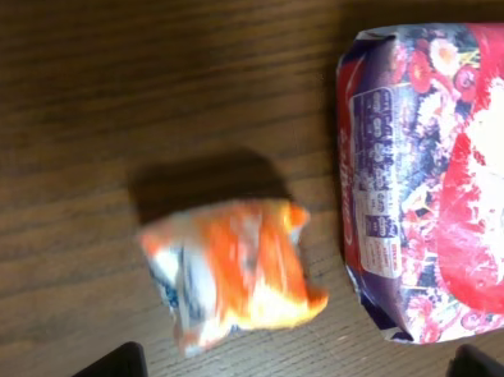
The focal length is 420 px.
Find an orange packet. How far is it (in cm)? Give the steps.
Pixel: (219, 247)
Edge pixels: (161, 290), (295, 253)
Apparent size = √((295 - 161)² + (290 - 253)²) = 139 px
True size ≈ 5.4 cm
Distance = focal length · true size / apparent size = 420 · 5.4 / 139 = 16.3 cm
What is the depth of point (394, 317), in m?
0.16
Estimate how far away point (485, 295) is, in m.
0.17
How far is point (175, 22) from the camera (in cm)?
17.8
